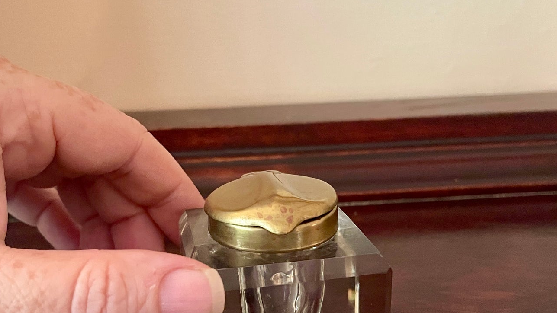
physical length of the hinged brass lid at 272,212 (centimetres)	3
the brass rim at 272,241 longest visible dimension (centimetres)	3
